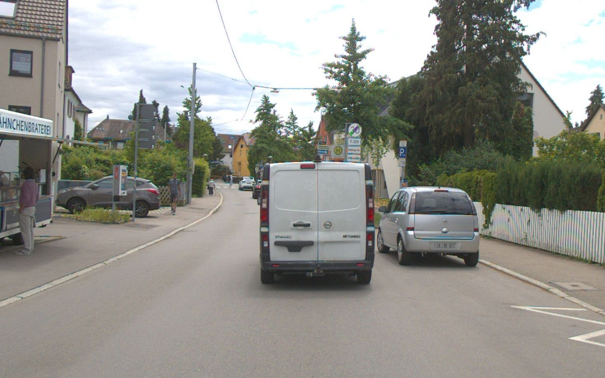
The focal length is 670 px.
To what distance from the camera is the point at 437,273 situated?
12.5 meters

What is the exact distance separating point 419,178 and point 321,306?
26733 millimetres

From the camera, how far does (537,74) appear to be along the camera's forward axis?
180ft

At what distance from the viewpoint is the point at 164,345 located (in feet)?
22.2

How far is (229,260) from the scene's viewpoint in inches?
574

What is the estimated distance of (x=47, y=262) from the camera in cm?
1317

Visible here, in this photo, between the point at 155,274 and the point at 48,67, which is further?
the point at 48,67

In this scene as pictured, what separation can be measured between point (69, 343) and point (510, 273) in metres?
8.74

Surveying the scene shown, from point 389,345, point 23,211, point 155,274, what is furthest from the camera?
point 23,211

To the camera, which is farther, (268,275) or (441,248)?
(441,248)

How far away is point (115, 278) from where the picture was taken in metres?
11.8

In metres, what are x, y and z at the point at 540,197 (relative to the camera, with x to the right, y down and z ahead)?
(6.16, 0.20, 17.06)

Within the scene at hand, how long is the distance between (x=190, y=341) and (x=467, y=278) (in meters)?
6.39

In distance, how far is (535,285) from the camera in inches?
443

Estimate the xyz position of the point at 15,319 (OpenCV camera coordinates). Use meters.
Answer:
(-3.45, 1.49, 8.18)

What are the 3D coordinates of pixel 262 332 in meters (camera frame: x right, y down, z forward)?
(-0.43, 1.50, 7.34)

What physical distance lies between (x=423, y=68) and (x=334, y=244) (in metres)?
26.5

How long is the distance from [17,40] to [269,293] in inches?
1189

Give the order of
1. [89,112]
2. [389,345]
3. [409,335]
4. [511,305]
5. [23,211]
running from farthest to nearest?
[89,112], [23,211], [511,305], [409,335], [389,345]

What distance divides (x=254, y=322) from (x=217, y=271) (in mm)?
4903

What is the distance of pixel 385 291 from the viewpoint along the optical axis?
10.2m

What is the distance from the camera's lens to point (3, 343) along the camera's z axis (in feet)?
22.6

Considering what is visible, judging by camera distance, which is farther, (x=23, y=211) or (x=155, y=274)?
(x=23, y=211)
